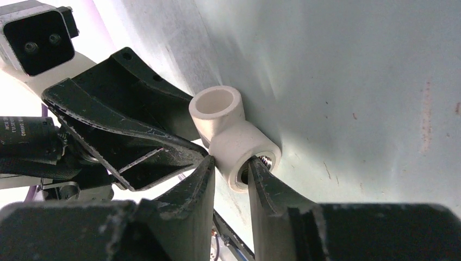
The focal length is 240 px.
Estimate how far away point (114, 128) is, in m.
0.16
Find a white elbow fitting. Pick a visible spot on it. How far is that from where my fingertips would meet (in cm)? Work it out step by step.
Where the fingertips would meet: at (231, 159), depth ≈ 14.9 cm
White elbow fitting: at (234, 140), depth ≈ 13.7 cm
Ahead = object depth - fingertip depth = 13.7 - 14.9 = -1.2 cm
Right of the fingertips ≈ 0.2 cm
Down from the fingertips ≈ -1.3 cm
Total distance = sqrt(ahead^2 + right^2 + down^2) = sqrt((-1.2)^2 + 0.2^2 + (-1.3)^2) = 1.8 cm
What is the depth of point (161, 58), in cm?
29.7
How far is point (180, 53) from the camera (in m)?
0.23
